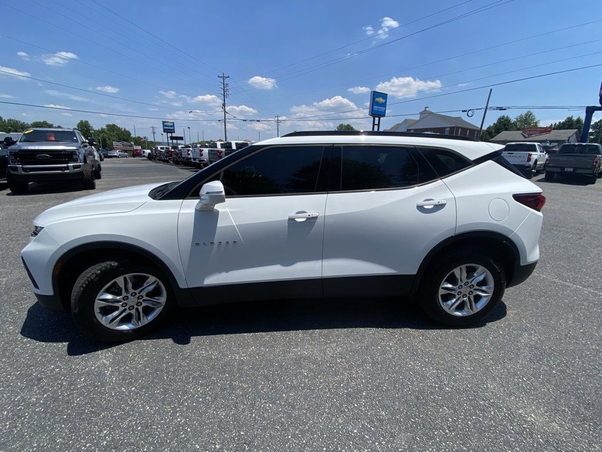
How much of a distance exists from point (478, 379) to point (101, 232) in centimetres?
307

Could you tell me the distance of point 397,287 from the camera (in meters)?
2.70

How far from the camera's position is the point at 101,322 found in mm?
2416

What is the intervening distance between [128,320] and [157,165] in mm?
28989

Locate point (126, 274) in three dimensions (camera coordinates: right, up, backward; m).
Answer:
(-1.43, -0.40, -2.40)

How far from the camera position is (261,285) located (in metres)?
2.54

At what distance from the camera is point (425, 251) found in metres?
2.62

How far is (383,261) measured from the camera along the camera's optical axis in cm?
262

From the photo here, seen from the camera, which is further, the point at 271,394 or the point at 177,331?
the point at 177,331

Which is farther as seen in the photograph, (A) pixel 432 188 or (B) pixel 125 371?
(A) pixel 432 188

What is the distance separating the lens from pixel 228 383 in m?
2.12

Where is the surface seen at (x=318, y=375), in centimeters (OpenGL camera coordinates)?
(13, -112, -219)

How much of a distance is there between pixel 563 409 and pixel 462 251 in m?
1.26

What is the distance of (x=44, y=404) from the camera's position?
6.31 ft

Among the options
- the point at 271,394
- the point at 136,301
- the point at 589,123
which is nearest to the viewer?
the point at 271,394

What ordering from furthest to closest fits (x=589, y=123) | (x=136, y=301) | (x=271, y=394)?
(x=589, y=123) → (x=136, y=301) → (x=271, y=394)

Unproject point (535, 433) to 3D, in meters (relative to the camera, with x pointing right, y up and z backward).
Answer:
(1.41, -1.24, -1.76)

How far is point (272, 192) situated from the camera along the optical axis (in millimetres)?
2531

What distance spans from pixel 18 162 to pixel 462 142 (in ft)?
37.9

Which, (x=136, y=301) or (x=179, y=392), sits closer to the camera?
(x=179, y=392)

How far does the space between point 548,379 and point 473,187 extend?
1.59 metres

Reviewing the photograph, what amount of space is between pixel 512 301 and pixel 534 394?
1.48 m

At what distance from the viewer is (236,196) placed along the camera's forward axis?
2.48 metres
